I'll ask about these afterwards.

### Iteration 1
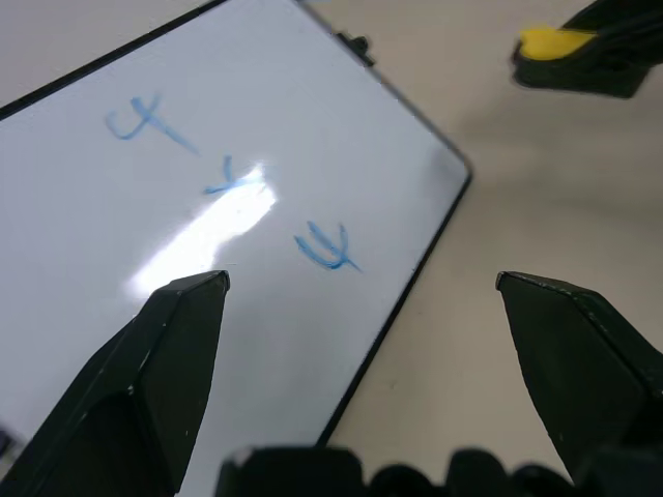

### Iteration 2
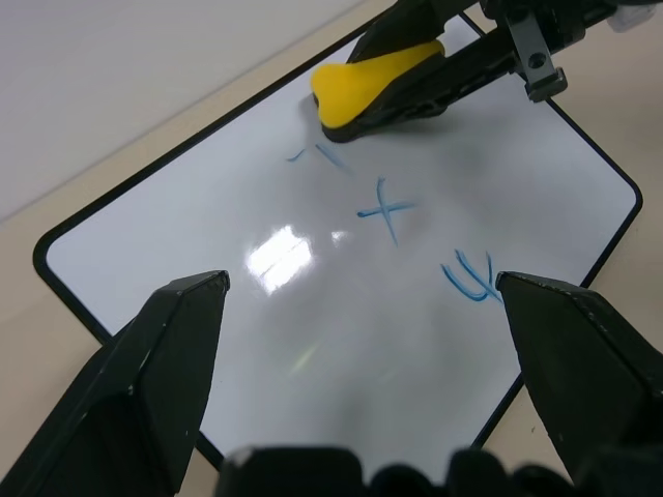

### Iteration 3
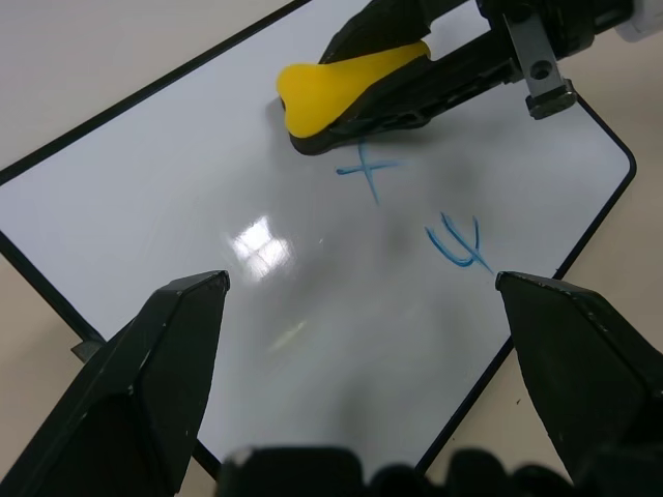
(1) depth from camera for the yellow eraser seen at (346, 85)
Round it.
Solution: The camera is 17cm from the yellow eraser seen at (346, 85).
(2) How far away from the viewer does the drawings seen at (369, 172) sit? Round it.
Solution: Looks like 19cm.
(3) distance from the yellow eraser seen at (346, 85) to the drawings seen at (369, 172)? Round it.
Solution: Straight line: 4cm.
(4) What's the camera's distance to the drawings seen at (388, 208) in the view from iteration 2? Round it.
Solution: That's 21cm.
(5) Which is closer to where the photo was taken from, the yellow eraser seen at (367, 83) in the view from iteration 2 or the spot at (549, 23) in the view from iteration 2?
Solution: It looks like the spot at (549, 23) in the view from iteration 2 is nearer.
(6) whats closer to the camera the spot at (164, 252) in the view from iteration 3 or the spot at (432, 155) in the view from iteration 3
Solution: The spot at (164, 252) in the view from iteration 3, by the look of it.
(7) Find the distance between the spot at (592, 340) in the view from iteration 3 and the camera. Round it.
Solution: Depth: 7cm.
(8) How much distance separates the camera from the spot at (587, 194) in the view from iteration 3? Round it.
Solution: That's 23cm.
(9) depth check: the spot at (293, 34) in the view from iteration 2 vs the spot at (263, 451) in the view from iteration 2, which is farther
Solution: The spot at (293, 34) in the view from iteration 2, I'd say.
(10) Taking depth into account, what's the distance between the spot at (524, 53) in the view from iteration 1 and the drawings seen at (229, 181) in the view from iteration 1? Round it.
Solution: About 17cm.
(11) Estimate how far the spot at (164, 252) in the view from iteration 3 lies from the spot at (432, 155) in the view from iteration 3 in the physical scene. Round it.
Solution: ~13cm
